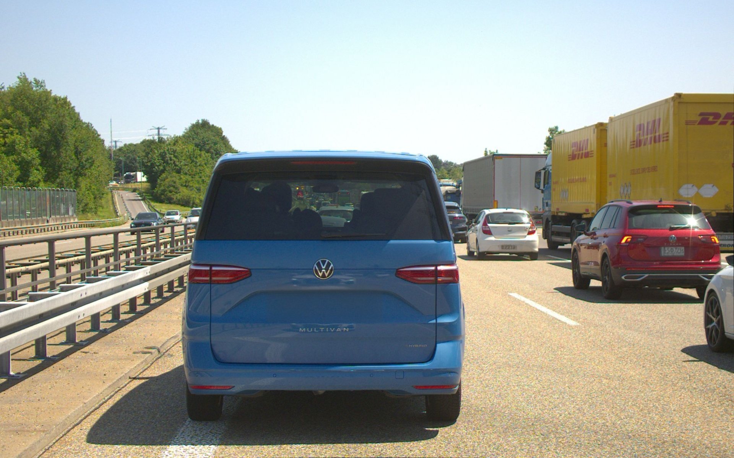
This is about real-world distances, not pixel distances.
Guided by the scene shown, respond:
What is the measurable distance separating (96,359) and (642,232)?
36.2 feet

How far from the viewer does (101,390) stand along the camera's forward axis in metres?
10.2

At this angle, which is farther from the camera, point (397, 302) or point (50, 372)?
point (50, 372)

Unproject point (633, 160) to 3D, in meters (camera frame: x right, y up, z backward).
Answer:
(7.14, 1.69, -34.80)

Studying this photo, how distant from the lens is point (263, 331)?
8389mm

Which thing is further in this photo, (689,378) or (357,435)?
(689,378)

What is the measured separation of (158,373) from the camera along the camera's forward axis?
38.8ft

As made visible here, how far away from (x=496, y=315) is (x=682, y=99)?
13179 mm

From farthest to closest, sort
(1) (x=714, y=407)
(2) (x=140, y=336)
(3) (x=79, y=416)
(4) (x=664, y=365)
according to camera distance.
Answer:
(2) (x=140, y=336), (4) (x=664, y=365), (1) (x=714, y=407), (3) (x=79, y=416)

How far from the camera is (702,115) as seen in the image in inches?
1155

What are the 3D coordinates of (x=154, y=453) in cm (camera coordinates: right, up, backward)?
(-128, -139, -800)

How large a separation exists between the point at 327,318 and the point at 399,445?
92 centimetres

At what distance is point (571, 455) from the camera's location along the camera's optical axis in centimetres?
799

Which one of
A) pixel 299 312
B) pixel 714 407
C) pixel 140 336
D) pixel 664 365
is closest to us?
pixel 299 312

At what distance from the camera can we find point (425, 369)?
27.5 feet

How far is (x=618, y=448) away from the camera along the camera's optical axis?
826 cm

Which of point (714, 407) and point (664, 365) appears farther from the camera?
point (664, 365)

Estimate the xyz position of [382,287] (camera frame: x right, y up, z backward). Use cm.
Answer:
(11, -40, -838)

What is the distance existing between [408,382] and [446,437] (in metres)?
0.49

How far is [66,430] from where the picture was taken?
8463 millimetres

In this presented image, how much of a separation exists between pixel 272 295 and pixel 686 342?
7.78m

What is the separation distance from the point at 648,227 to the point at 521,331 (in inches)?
219

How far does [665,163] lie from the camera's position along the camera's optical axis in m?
31.1
